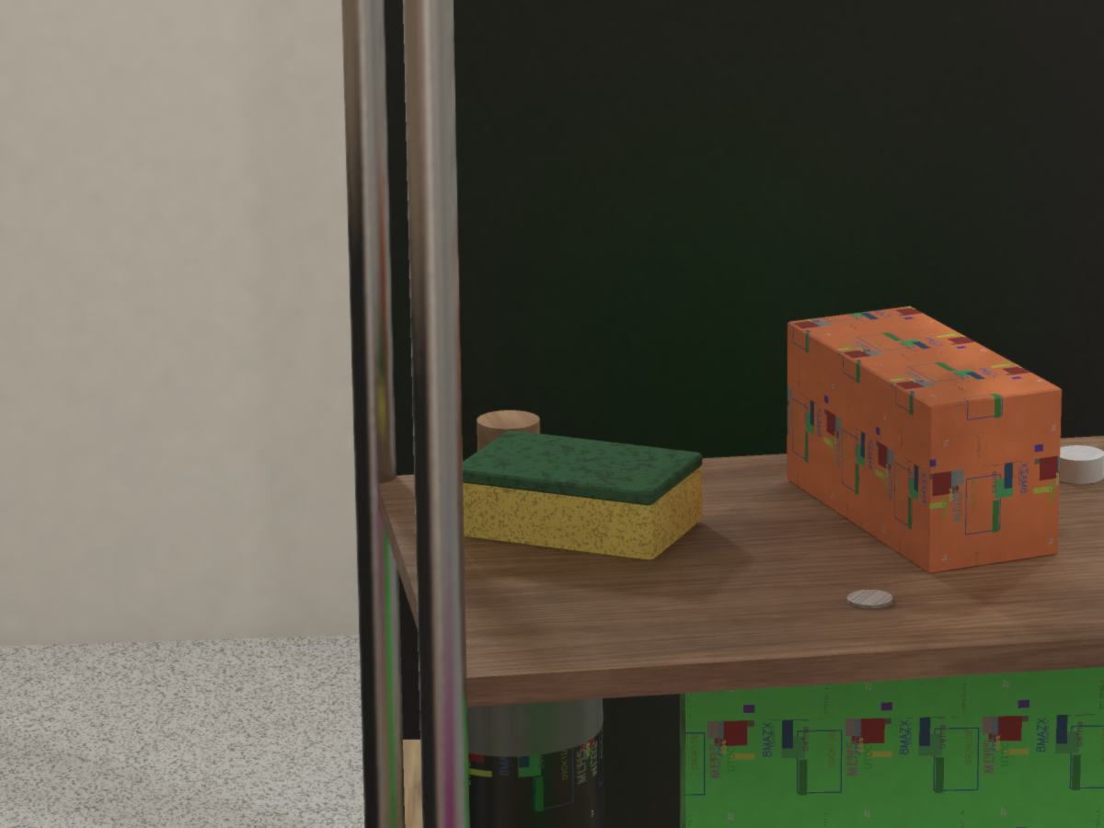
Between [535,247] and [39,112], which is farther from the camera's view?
[39,112]

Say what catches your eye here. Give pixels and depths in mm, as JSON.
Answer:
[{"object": "box", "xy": [924, 438], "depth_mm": 1814}, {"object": "sponge", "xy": [580, 495], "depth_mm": 1847}]

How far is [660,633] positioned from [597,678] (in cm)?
4.9

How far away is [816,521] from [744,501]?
0.042 metres

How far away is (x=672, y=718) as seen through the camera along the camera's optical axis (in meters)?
2.212

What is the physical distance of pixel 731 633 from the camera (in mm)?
1760

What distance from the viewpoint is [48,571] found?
5.034 metres

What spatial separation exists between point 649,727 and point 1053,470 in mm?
432

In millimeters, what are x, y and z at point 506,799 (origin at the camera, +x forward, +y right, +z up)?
(2064, -22, -186)

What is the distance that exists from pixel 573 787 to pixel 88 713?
111.26 inches

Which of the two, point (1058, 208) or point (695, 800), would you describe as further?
point (1058, 208)

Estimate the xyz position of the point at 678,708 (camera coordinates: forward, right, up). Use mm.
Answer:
(2210, 65, -152)

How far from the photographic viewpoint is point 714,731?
181.3 centimetres

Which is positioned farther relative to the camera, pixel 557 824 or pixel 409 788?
pixel 409 788

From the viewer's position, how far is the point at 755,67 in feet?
8.205

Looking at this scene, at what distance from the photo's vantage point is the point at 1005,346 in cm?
255.4

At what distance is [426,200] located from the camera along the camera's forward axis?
1645 millimetres

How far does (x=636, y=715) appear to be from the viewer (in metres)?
2.205
